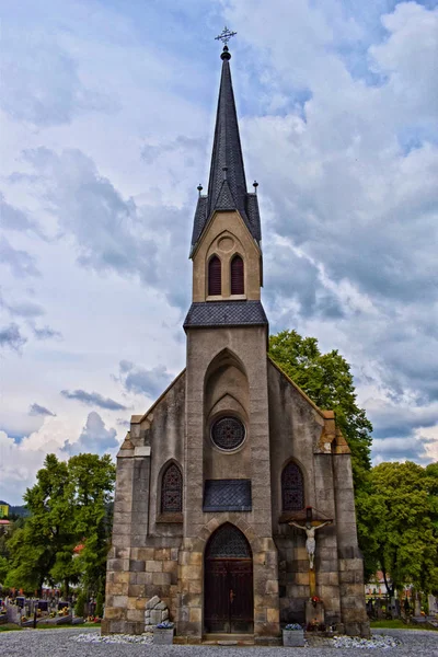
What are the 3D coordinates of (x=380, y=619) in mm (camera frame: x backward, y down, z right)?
(-32562, 16863, 9369)

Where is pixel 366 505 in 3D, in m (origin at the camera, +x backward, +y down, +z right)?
(-27.44, 8.64, 7.20)

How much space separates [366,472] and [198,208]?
52.2 feet

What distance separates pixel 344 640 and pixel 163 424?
1011cm

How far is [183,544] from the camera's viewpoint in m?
19.9

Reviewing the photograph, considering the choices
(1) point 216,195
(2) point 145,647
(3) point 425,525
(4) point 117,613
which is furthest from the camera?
(3) point 425,525

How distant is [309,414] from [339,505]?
3603 mm

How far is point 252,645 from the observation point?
18.1m

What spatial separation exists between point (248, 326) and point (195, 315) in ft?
7.50

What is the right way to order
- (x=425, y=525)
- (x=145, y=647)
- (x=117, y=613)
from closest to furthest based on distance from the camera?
(x=145, y=647)
(x=117, y=613)
(x=425, y=525)

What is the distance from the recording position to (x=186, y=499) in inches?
803

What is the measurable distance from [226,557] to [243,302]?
991 cm

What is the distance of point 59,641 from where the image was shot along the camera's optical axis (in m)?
18.7

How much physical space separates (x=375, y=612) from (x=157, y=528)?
19209 mm

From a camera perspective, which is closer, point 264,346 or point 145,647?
point 145,647

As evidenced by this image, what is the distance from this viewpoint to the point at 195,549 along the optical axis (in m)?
19.7

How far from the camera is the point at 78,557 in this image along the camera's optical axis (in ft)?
108

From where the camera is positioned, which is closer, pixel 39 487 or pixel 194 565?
pixel 194 565

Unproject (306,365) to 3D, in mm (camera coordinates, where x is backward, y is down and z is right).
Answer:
(-31109, 2033, 4824)

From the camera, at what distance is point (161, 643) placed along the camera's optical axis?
721 inches

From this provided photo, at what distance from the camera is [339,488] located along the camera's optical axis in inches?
837

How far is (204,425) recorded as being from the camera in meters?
21.7

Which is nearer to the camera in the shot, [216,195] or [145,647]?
[145,647]
